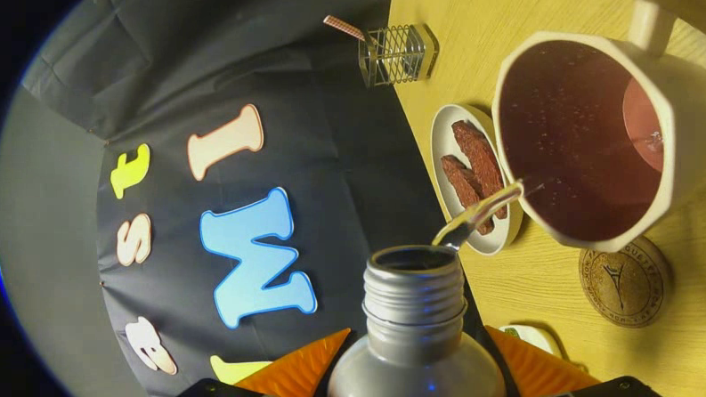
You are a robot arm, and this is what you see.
Which has more distance from the camera: point 573,360 or the round wooden-topped stand at 624,288?
Answer: point 573,360
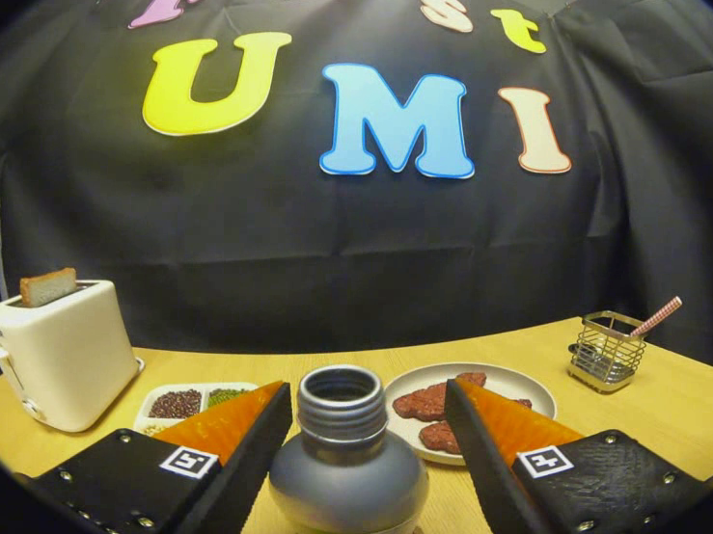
Which has more distance from the camera: point 419,92 or the grey bottle at 349,482?
Answer: point 419,92
